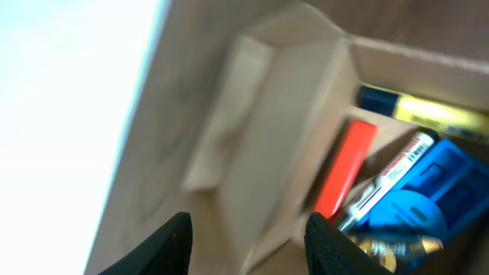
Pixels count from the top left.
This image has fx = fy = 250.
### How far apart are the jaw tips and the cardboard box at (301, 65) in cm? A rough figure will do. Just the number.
16

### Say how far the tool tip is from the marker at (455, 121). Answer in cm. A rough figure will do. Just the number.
20

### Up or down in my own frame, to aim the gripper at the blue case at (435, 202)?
down

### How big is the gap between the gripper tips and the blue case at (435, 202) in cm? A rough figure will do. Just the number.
19

